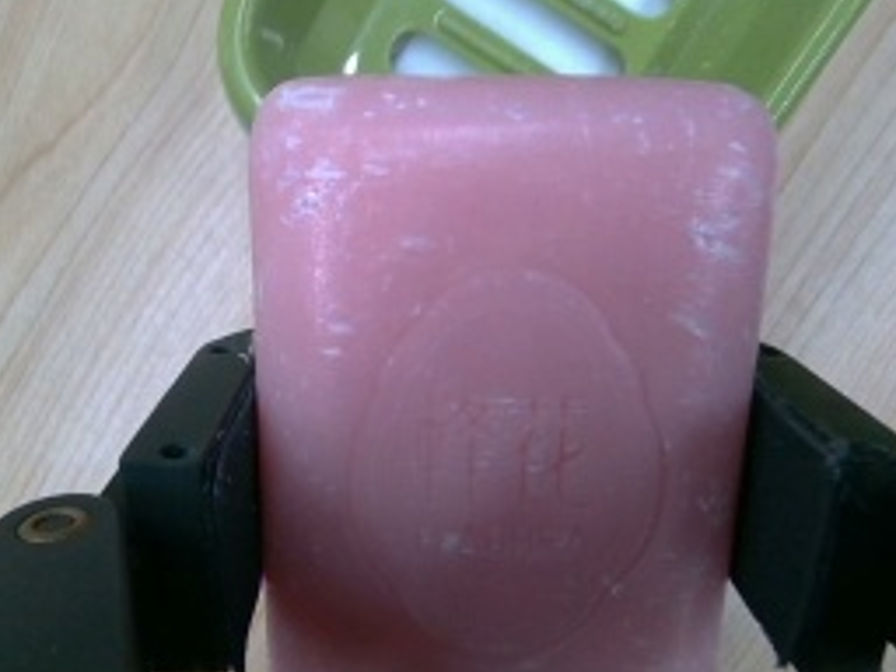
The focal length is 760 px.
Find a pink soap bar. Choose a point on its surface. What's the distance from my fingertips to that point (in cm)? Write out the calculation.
Where the fingertips would meet: pixel (471, 425), depth ≈ 11.4 cm
Pink soap bar: pixel (512, 225), depth ≈ 6.9 cm
Ahead = object depth - fingertip depth = 6.9 - 11.4 = -4.5 cm
Right of the fingertips ≈ 0.0 cm
Down from the fingertips ≈ -2.1 cm
Straight-line distance = √(ahead² + right² + down²) = √((-4.5)² + 0.0² + (-2.1)²) = 5.0 cm
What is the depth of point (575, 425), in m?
0.072
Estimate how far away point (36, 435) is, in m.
0.181
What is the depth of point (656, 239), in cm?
6.9
